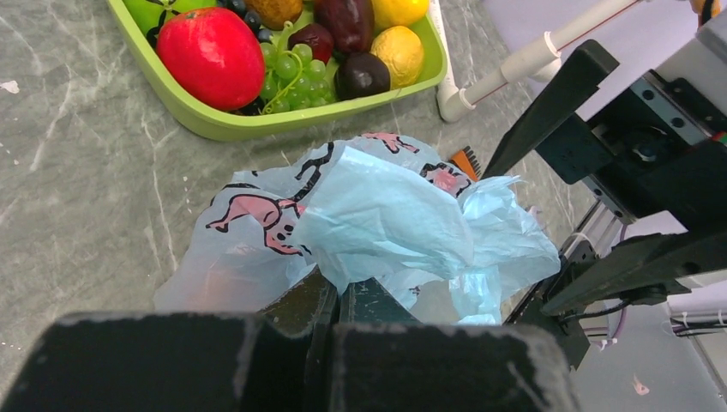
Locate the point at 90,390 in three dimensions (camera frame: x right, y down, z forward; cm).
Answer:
(-2.2, 1.5, 3.0)

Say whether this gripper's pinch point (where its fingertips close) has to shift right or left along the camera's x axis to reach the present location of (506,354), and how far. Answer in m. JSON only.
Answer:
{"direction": "right", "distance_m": 0.019}

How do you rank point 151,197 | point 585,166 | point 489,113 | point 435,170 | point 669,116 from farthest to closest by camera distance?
point 489,113, point 151,197, point 435,170, point 585,166, point 669,116

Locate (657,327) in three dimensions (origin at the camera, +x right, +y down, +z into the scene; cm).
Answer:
(57.5, 23.2, 71.2)

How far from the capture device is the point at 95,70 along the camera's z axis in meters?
0.312

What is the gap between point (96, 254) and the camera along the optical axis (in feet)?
0.892

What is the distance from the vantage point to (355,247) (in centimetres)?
10.5

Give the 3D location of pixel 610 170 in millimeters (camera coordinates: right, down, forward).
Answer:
(166, -25, 245)

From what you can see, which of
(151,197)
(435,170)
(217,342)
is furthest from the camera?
(151,197)

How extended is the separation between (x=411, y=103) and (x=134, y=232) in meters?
0.383

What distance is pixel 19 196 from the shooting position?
0.258 meters

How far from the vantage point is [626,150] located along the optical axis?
221mm

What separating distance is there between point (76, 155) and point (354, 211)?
0.956 ft

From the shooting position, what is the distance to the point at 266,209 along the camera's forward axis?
223 mm

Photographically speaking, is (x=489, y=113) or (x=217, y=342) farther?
(x=489, y=113)

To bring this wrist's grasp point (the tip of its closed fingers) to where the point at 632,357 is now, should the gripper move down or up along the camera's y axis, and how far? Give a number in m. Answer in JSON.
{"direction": "down", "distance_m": 0.237}

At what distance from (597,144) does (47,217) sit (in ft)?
1.235

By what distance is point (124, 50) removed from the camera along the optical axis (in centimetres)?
33.2

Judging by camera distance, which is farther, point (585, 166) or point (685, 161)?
point (585, 166)

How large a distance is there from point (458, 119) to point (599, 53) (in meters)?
0.366

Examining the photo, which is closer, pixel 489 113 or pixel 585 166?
pixel 585 166

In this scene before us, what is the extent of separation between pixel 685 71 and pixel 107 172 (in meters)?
0.382

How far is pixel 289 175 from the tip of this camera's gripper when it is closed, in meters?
0.118

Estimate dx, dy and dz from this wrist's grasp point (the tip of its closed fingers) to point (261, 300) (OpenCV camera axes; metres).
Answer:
(-0.051, 0.035, 0.061)

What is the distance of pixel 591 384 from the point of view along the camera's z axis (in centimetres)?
53.8

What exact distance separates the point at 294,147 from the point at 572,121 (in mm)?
264

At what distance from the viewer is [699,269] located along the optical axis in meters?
0.191
